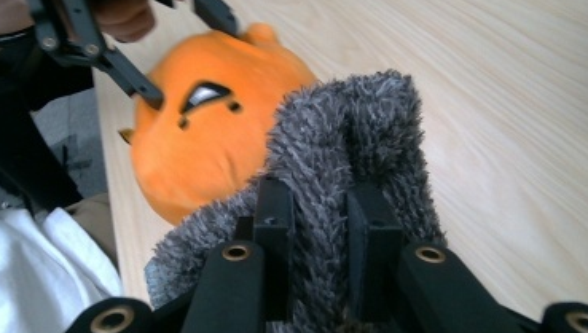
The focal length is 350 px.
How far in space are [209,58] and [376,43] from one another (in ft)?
0.63

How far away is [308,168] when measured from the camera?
0.09 m

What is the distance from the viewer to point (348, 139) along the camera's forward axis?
3.73 inches

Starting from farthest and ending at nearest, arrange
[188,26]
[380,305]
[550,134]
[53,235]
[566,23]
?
1. [188,26]
2. [53,235]
3. [566,23]
4. [550,134]
5. [380,305]

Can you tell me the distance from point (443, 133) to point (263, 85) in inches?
5.69

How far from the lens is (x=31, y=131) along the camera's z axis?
44.8 centimetres

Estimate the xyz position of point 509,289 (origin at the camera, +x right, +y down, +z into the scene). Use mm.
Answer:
(114, 65, 186)

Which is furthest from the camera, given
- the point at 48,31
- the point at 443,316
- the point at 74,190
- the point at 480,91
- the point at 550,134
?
the point at 74,190

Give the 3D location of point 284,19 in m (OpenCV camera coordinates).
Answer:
(-0.011, -0.162, 0.385)

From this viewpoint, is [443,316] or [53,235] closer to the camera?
[443,316]

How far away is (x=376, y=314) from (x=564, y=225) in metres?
0.18

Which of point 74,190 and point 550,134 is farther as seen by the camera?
point 74,190

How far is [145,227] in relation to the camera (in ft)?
0.85

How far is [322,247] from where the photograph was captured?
8.1 centimetres

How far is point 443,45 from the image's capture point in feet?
1.01

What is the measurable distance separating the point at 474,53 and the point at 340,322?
28.5cm

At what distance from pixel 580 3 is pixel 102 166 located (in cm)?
141.9

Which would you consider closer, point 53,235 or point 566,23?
point 566,23

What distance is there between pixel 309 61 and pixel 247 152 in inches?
7.72

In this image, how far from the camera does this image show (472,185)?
22.5 cm

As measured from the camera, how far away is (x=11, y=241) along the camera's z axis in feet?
1.05

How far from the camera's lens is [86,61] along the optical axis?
0.19 m

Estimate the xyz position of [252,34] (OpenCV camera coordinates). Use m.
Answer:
(-0.027, -0.085, 0.222)
